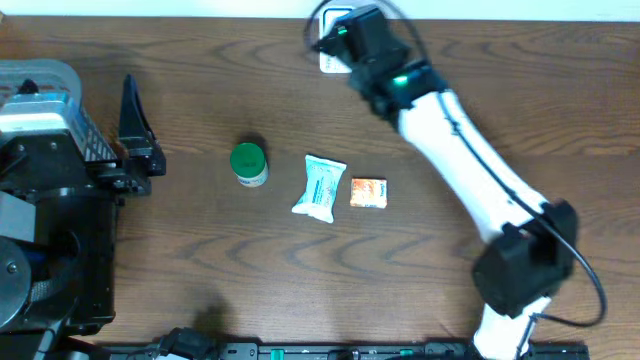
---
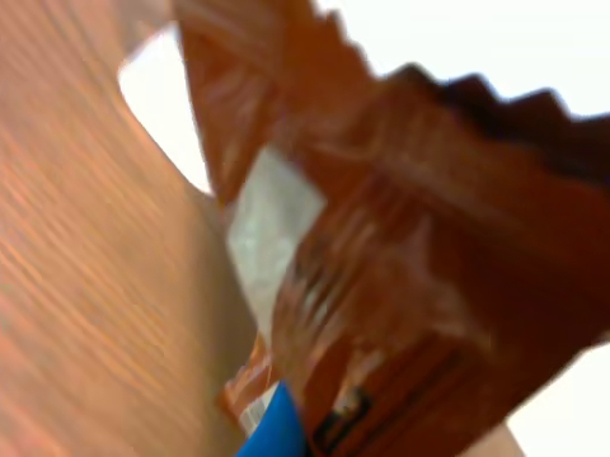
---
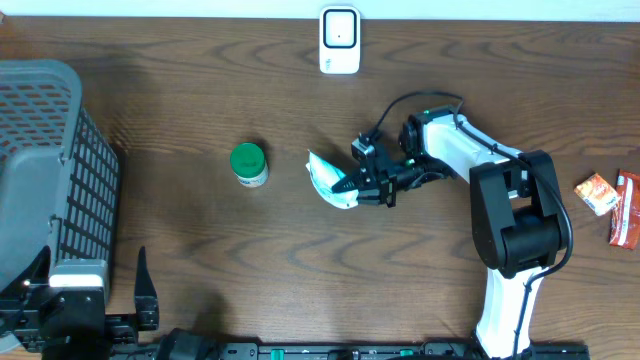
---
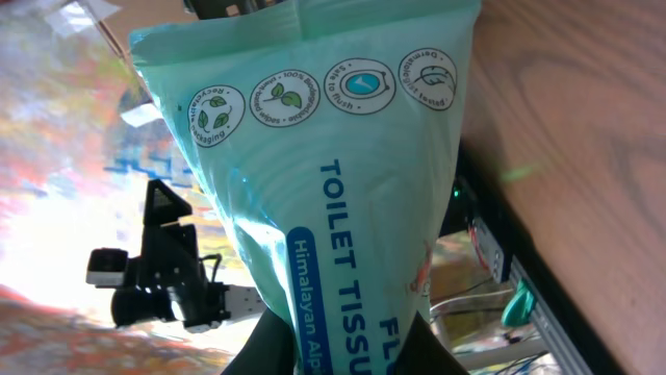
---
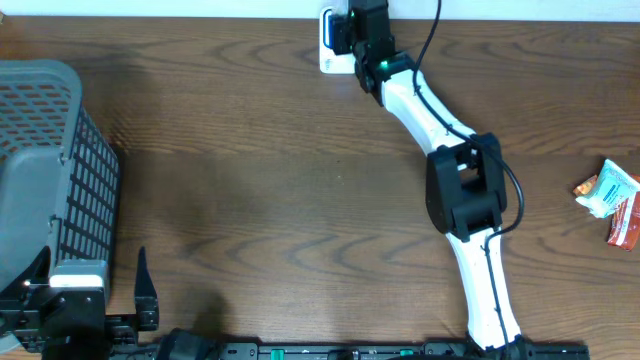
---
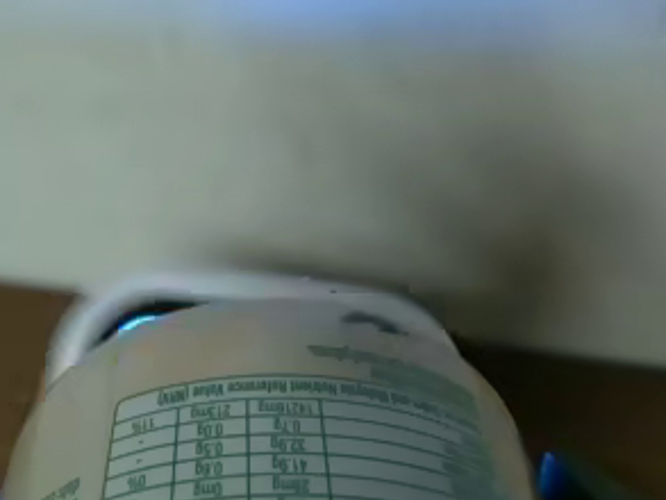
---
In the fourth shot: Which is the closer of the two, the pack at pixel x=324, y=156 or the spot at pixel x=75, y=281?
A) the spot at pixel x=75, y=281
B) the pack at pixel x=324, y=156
B) the pack at pixel x=324, y=156
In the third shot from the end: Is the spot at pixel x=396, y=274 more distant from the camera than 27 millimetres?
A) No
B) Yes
B) Yes
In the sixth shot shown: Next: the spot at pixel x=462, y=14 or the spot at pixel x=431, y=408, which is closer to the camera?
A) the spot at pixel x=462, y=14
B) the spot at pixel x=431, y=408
B) the spot at pixel x=431, y=408
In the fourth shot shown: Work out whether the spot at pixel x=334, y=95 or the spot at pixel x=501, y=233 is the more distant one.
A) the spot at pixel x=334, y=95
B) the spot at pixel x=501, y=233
B) the spot at pixel x=501, y=233
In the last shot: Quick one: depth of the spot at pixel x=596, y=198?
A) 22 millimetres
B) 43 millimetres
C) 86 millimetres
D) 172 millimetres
D) 172 millimetres
